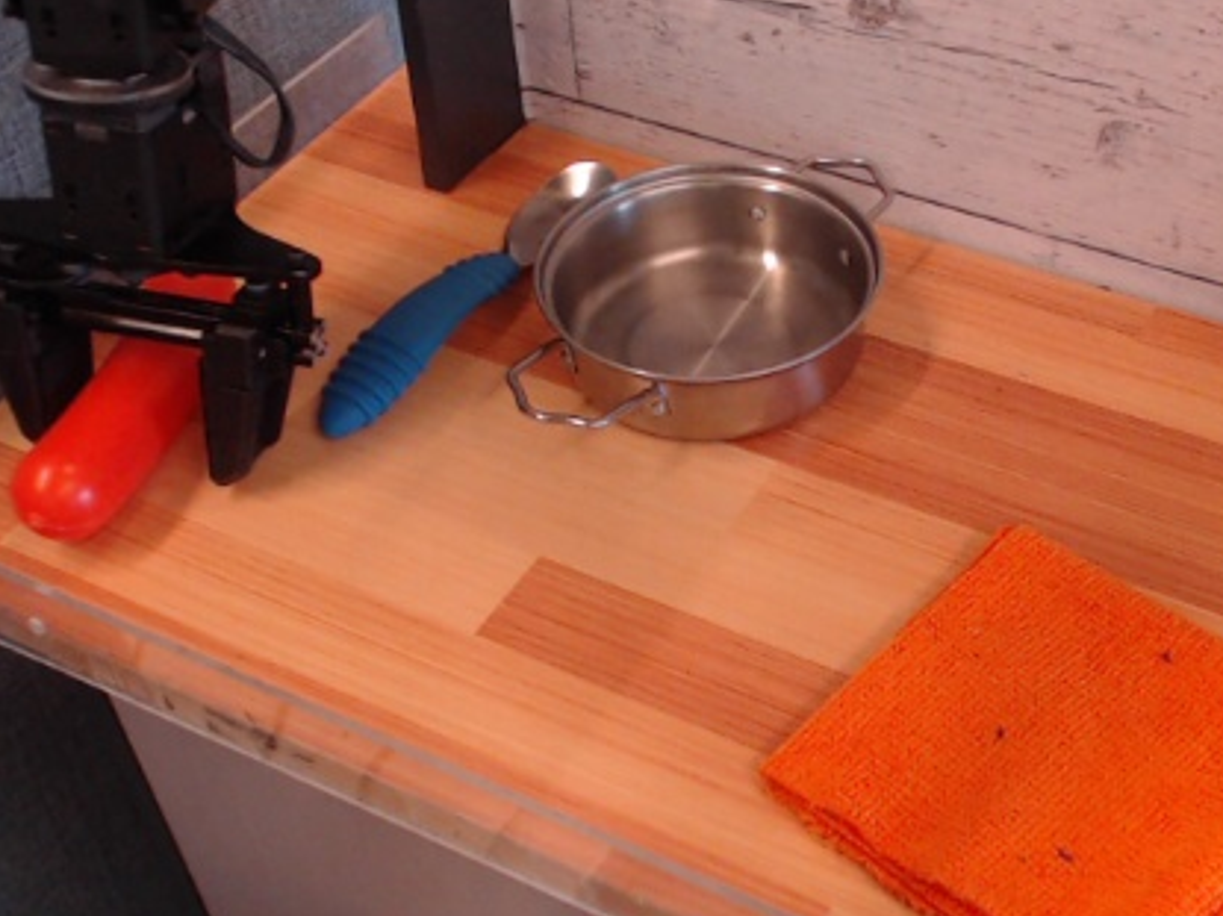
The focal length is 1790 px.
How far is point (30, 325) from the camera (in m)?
0.48
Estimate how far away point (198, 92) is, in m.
0.46
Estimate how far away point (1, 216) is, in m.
0.47
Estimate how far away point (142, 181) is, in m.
0.45
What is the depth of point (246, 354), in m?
0.46
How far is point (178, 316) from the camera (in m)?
0.47
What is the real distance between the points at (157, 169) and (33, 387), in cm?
7.8
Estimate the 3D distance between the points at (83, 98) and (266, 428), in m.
0.11
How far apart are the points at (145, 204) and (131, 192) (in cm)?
0.4
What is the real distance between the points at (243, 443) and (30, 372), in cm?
6.1
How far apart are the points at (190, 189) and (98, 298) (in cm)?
3.9
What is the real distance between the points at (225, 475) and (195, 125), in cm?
9.3
